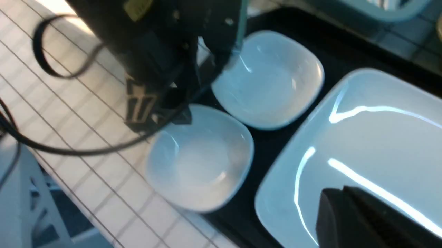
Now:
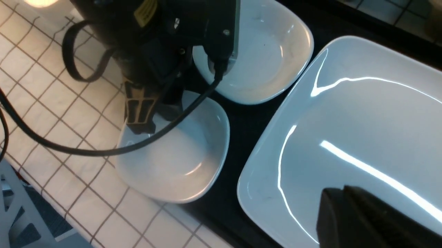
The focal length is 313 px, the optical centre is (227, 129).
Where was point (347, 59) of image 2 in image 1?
[365, 89]
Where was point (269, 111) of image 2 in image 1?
[288, 132]
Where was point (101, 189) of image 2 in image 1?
[126, 195]
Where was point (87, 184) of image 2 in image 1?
[114, 190]
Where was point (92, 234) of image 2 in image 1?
[114, 235]
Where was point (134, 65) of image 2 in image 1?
moved
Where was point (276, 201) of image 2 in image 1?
[291, 218]
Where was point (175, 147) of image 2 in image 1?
[199, 160]
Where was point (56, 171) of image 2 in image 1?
[85, 176]
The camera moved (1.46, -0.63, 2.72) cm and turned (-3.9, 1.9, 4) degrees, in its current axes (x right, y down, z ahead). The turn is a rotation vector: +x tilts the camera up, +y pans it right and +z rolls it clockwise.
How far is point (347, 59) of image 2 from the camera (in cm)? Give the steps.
Match in image 1: (365, 89)
Lens distortion: small
With the camera's turn undone = (365, 89) rotated by (3.9, -1.9, -4) degrees = (351, 59)
Shift in x = 351 - 347 = 4 px, too small to triangulate
Depth by eye ≈ 36.2 cm
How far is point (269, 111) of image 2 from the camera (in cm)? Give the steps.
Match in image 1: (288, 132)
Lens distortion: small
With the camera's turn undone = (288, 132) rotated by (3.9, -1.9, -4) degrees = (277, 107)
Shift in x = 277 - 269 = 8 px, too small to triangulate
Depth by eye ≈ 37.0 cm
